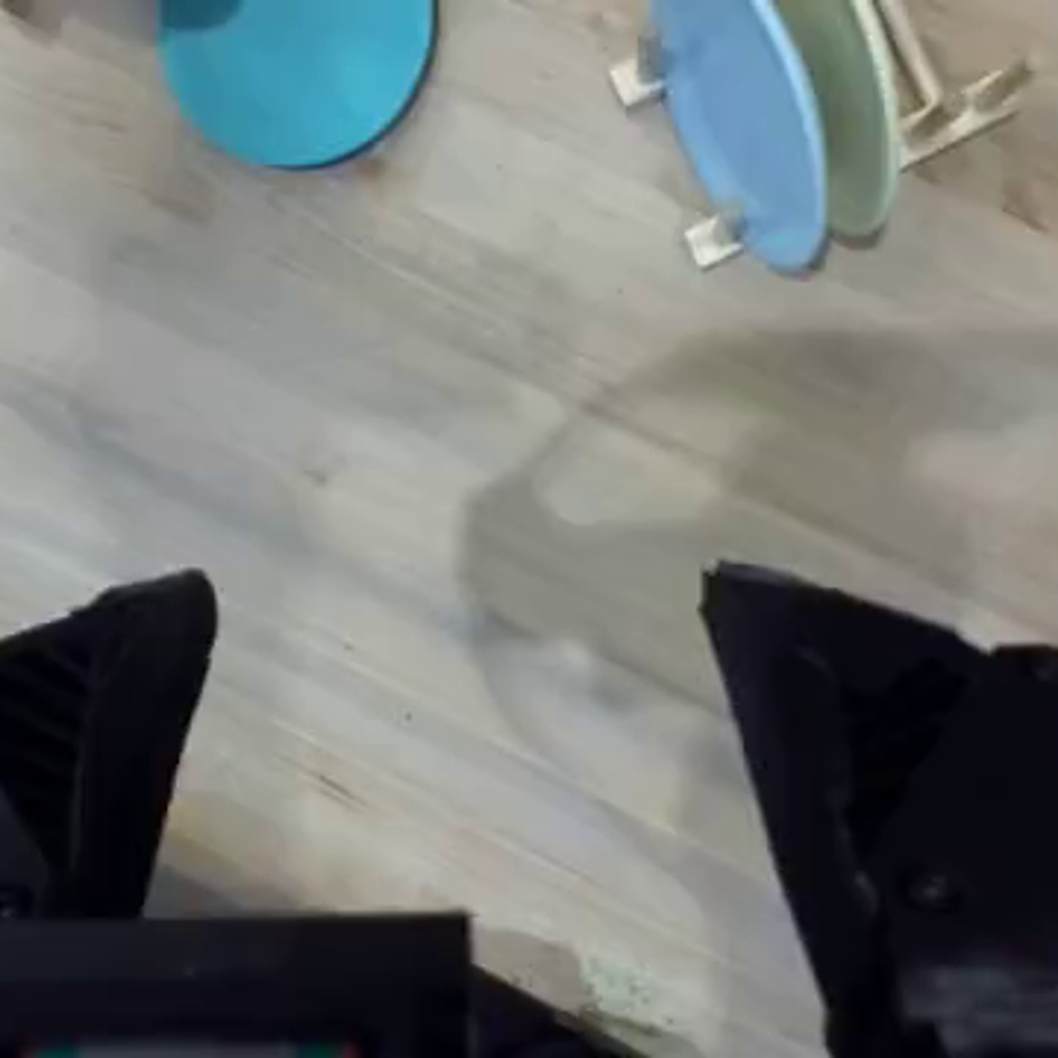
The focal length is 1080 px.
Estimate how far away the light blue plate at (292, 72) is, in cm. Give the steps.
Physical span ≈ 10.5 cm
Edges: (168, 83), (418, 83)
Span in the image = 418 - 168 = 250 px
Distance = focal length × physical span / span in the image = 1080 × 10.5 / 250 = 45.4 cm
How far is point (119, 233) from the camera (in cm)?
46.5
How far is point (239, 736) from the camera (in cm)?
48.8
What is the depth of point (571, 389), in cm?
44.2
